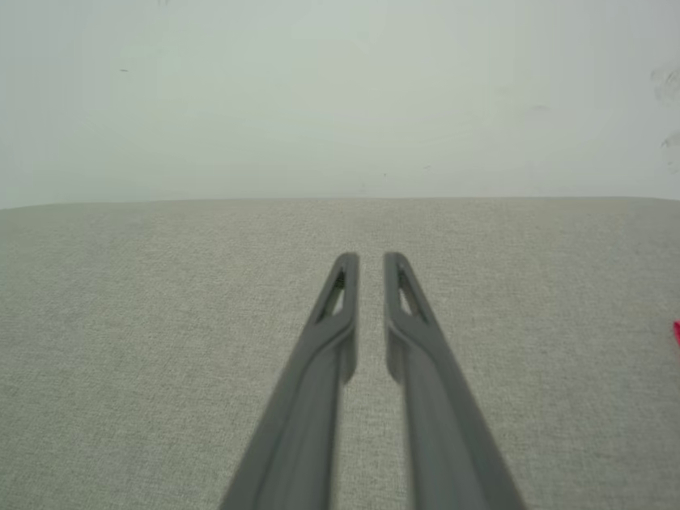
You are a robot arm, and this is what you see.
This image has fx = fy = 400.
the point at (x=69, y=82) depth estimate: 27.0 inches.
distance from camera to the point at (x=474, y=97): 22.2 inches.
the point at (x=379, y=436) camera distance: 9.1 inches.
